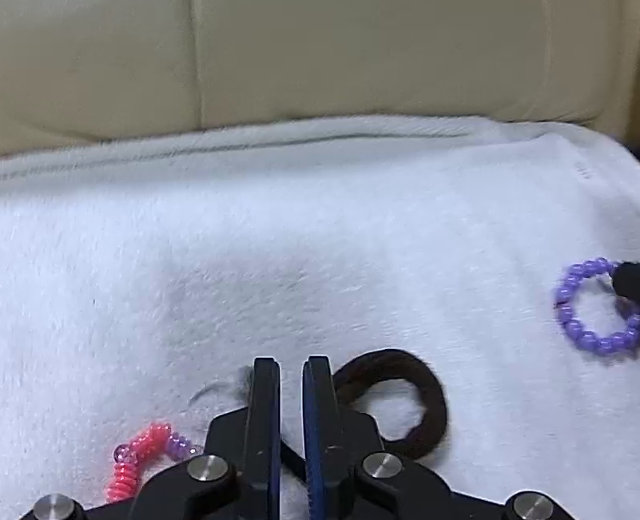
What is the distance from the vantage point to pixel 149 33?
0.22 metres

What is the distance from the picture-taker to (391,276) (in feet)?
0.71

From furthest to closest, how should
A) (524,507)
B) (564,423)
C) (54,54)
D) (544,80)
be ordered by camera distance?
1. (544,80)
2. (54,54)
3. (564,423)
4. (524,507)

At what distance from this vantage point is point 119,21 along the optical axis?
0.21 m

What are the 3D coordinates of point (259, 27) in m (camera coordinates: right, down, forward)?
(-0.031, -0.124, 0.239)

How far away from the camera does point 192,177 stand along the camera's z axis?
23.8 cm

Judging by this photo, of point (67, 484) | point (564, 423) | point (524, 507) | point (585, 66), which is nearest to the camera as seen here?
point (524, 507)

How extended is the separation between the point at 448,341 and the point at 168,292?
0.378 ft

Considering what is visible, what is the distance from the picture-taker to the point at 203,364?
0.552 ft

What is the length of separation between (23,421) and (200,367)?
2.63 inches

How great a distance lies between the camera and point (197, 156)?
0.825ft

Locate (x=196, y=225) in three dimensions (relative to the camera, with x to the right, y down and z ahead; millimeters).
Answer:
(-55, -15, 215)

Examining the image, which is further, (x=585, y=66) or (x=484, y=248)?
(x=585, y=66)

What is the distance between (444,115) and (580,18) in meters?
0.19

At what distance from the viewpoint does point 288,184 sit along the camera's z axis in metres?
0.25

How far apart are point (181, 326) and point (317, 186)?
0.11 meters

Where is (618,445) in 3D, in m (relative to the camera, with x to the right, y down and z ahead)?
(0.133, 0.082, 0.177)

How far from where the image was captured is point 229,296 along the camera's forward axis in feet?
0.63

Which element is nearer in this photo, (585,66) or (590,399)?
(590,399)

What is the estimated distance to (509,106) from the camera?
346 mm

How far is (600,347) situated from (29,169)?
0.995 feet

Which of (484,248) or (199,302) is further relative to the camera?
(484,248)

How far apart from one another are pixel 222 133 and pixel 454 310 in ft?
0.49
